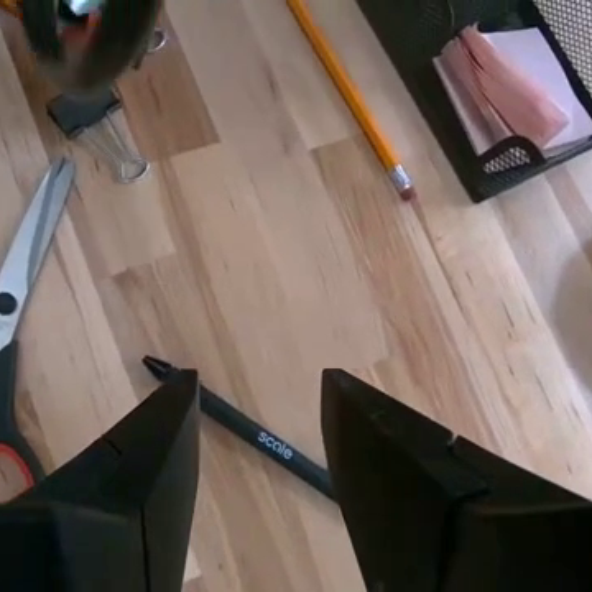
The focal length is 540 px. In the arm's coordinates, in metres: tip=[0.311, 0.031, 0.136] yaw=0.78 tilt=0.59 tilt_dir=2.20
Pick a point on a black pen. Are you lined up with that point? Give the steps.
Black pen: pixel (249, 430)
Spot straight below the gripper: (209, 405)
Offset right in the image ≈ 0.018 m
Offset up in the image ≈ -0.011 m
Image right, in the arm's axes = (cos(yaw), sin(yaw)) = (cos(0.78), sin(0.78)) = (0.711, 0.703)
Image up, in the arm's axes = (-sin(yaw), cos(yaw)) = (-0.703, 0.711)
Move = offset right × image right + offset up × image up = 0.018 × (0.711, 0.703) + (-0.011) × (-0.703, 0.711) = (0.021, 0.005) m
Goal = tip + move = (0.311, 0.031) + (0.021, 0.005) = (0.332, 0.036) m
Distance to move = √(0.021² + 0.005²) = 0.022 m
Lined up (within 0.02 m)? 0.022 ≥ 0.02, so no
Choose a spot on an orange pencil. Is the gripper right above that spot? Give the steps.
Orange pencil: pixel (356, 101)
Spot straight below the gripper: (209, 405)
Offset right in the image ≈ 0.081 m
Offset up in the image ≈ 0.166 m
Image right, in the arm's axes = (cos(yaw), sin(yaw)) = (cos(0.78), sin(0.78)) = (0.711, 0.703)
Image up, in the arm's axes = (-sin(yaw), cos(yaw)) = (-0.703, 0.711)
Move = offset right × image right + offset up × image up = 0.081 × (0.711, 0.703) + 0.166 × (-0.703, 0.711) = (-0.059, 0.175) m
Goal = tip + move = (0.311, 0.031) + (-0.059, 0.175) = (0.252, 0.206) m
Distance to move = √((-0.059)² + 0.175²) = 0.185 m
Lined up (within 0.02 m)? 0.185 ≥ 0.02, so no
